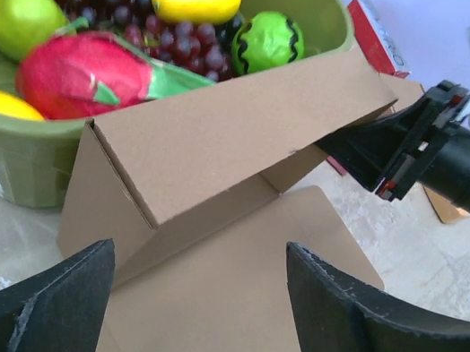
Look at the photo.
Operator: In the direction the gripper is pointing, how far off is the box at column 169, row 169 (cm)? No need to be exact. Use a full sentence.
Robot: In the gripper's forward direction, the gap from the tips to the box at column 169, row 169 measures 4cm.
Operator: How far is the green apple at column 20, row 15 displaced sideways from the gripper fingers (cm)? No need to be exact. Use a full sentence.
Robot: To line the gripper up with the green apple at column 20, row 15, it needs to move 16cm left.
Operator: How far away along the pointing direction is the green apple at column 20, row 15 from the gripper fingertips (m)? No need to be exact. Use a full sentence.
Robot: The approach depth from the fingertips to the green apple at column 20, row 15 is about 0.23m.
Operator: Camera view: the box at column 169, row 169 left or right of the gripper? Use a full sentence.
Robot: Relative to the end effector, the box at column 169, row 169 falls on the left.
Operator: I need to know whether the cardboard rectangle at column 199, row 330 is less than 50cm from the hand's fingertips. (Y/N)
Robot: Y
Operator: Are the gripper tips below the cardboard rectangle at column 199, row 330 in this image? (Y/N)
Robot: N.
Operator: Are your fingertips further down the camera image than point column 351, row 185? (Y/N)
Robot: Y.
